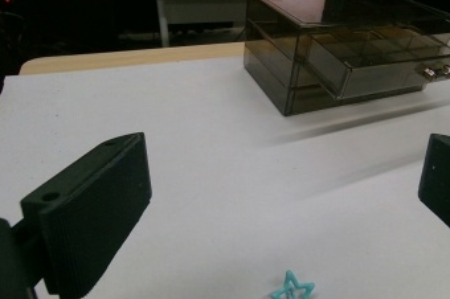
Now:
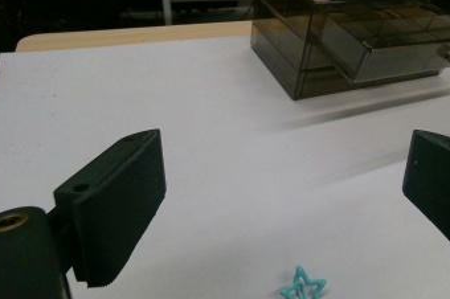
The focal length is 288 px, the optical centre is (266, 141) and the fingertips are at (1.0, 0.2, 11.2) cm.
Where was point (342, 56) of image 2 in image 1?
[326, 74]
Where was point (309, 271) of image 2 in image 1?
[298, 275]
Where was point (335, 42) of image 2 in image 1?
[321, 62]
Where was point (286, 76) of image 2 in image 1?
[277, 93]
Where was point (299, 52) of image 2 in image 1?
[288, 71]
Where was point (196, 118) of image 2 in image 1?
[190, 135]
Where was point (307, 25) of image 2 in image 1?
[295, 47]
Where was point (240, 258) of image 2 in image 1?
[232, 265]
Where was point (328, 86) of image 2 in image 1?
[318, 103]
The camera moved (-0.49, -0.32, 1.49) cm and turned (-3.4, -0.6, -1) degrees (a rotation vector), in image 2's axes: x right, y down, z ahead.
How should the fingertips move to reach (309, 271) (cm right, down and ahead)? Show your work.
In image 1: (298, 275)
Lens distortion: small, but the parallax is too slight for a reliable depth
Depth ≈ 19.1 cm
Right of the camera = (x - centre x) · depth / focal length = (309 - 266) · 19.1 / 288 = 2.9 cm
Down from the camera = (y - centre y) · depth / focal length = (271 - 141) · 19.1 / 288 = 8.6 cm
Offset = (right, down, depth) - fingertips = (2.9, 8.6, 19.1) - (1.0, 0.2, 11.2) = (1.9, 8.4, 7.9) cm
Between the fingers? no
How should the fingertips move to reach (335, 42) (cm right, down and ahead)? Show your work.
In image 1: (321, 62)
Lens distortion: small
Without the rotation = (321, 62) rotated by (3.4, 0.6, 1) degrees = (327, 44)
Parallax in x = 327 - 335 = -8 px, too small to triangulate
Depth ≈ 24.6 cm
Right of the camera = (x - centre x) · depth / focal length = (335 - 266) · 24.6 / 288 = 5.9 cm
Down from the camera = (y - centre y) · depth / focal length = (42 - 141) · 24.6 / 288 = -8.5 cm
Offset = (right, down, depth) - fingertips = (5.9, -8.5, 24.6) - (1.0, 0.2, 11.2) = (4.9, -8.7, 13.4) cm
Between the fingers? no
